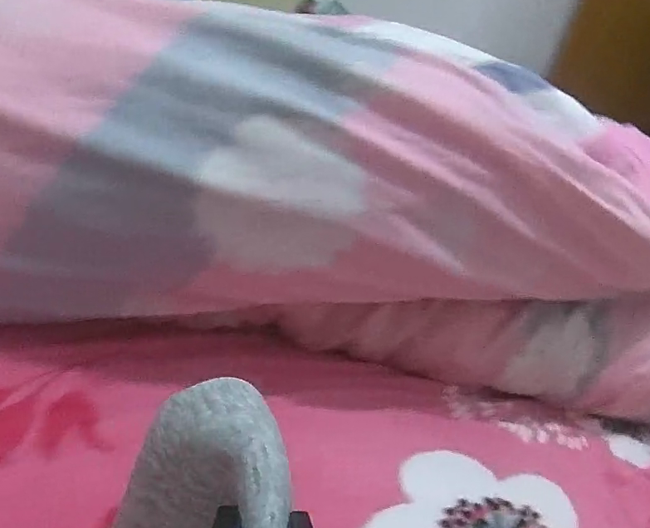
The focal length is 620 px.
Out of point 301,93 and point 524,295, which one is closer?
point 301,93

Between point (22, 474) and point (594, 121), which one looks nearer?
point (22, 474)

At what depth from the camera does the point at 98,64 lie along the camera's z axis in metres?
0.40

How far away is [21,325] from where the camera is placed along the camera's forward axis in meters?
0.48

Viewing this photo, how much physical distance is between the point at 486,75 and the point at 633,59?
216.6 cm

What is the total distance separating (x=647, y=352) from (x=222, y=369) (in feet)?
1.74

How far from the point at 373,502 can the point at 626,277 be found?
36.7cm

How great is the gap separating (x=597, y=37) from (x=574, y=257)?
1.97m

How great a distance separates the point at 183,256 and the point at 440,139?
0.21m

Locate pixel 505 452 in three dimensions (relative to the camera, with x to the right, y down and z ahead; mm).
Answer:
(187, 186, 595)

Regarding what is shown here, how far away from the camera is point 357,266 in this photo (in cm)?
49.4

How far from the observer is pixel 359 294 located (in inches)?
21.03

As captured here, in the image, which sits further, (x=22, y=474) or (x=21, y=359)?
(x=21, y=359)

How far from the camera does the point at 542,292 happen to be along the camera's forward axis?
1.948 ft

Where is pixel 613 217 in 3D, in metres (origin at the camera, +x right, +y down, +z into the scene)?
(0.266, -0.052, 0.531)

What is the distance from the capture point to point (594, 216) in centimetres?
52.7

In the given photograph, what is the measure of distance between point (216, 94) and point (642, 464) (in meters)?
0.67

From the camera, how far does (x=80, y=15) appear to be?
1.331 feet

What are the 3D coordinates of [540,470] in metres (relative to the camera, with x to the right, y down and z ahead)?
(0.226, 0.203, 0.590)

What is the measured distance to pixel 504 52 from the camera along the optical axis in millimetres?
2381

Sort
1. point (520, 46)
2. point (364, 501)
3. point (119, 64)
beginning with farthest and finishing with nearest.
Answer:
point (520, 46), point (364, 501), point (119, 64)

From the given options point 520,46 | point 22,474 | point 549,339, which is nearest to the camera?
point 22,474

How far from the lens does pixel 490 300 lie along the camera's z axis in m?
0.63
